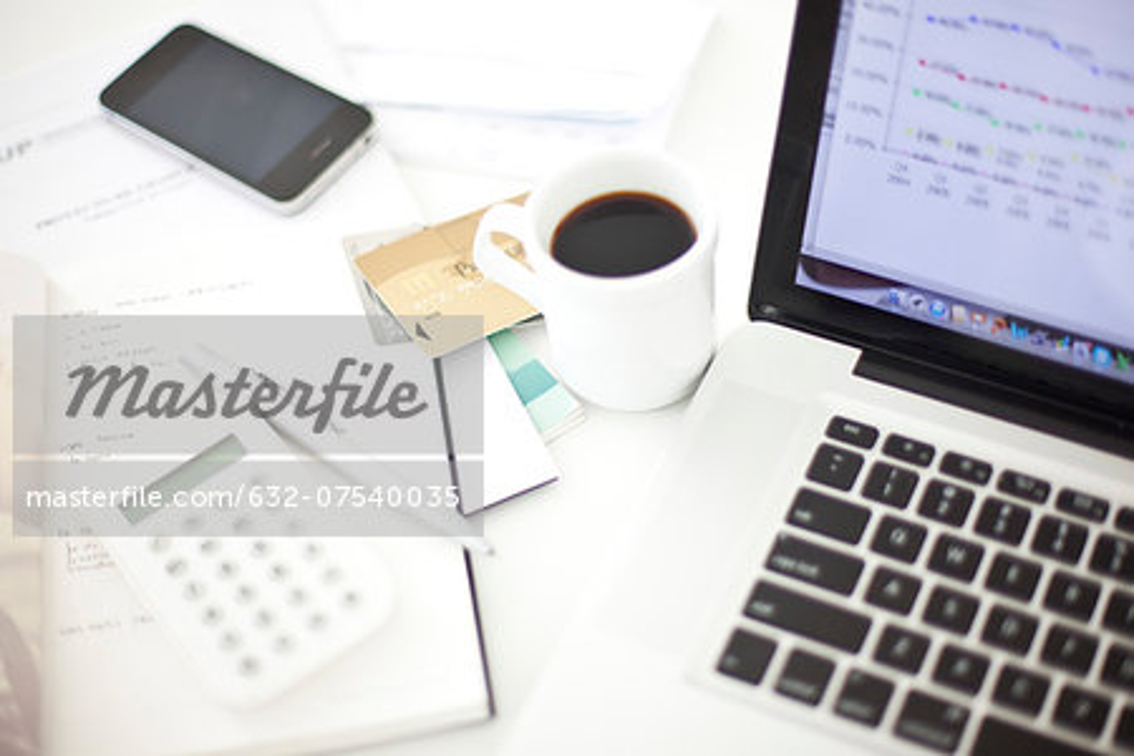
* **the gold credit card at (442, 286) camera distance:** 691 mm
* **farther of the black keyboard key at (807, 616) and the smartphone at (240, 117):** the smartphone
* **the white coffee cup at (613, 311) camera distance:** 609 mm
